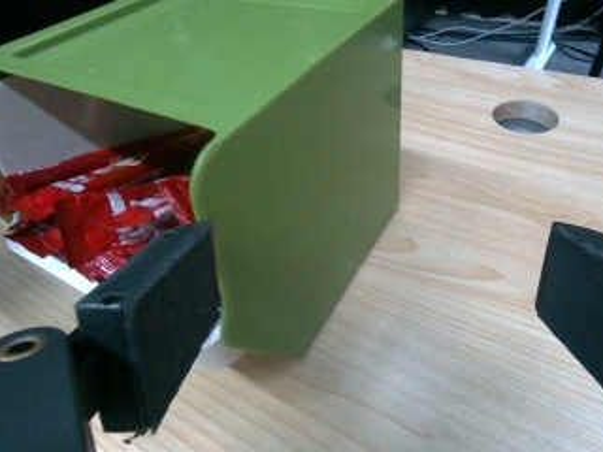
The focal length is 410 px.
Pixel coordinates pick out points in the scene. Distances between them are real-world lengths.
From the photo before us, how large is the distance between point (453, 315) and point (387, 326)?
34 mm

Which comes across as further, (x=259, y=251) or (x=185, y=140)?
(x=185, y=140)

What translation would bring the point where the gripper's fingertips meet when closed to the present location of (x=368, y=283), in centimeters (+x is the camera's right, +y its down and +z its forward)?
(1.9, 2.3, 11.3)

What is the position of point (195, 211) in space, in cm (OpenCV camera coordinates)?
(-2.7, -0.4, 10.8)

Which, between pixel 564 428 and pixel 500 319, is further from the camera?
pixel 500 319

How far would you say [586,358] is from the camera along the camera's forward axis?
0.249 feet

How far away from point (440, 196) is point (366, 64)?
0.420ft

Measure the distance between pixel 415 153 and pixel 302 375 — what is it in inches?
7.24

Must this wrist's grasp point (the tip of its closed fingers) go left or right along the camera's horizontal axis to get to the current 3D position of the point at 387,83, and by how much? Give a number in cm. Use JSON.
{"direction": "right", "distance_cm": 2.1}

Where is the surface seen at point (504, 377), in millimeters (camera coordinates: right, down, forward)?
(91, 68, 176)

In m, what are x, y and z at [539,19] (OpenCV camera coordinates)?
(1.032, -0.895, 1.681)

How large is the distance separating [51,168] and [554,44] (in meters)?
1.93

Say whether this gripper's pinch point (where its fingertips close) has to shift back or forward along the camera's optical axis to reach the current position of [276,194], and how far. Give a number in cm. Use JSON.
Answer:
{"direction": "forward", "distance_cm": 2.4}

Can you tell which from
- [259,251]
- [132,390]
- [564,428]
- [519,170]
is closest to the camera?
[132,390]

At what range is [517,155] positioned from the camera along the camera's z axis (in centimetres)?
28.1

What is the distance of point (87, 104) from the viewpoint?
0.20 meters

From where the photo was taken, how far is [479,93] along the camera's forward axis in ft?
1.13

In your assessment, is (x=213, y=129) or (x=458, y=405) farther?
(x=458, y=405)

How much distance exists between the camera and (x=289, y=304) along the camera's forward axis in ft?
0.55

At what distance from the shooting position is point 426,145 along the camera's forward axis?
0.30 m

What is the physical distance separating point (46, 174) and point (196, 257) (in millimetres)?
132

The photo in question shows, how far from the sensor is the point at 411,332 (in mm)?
199

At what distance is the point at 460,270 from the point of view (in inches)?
8.66

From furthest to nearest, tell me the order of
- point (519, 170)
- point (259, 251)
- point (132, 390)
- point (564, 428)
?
point (519, 170)
point (564, 428)
point (259, 251)
point (132, 390)

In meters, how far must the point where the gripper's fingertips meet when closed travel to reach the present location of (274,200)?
0.04

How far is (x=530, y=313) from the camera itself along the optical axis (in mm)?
195

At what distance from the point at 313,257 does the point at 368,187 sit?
5.3 cm
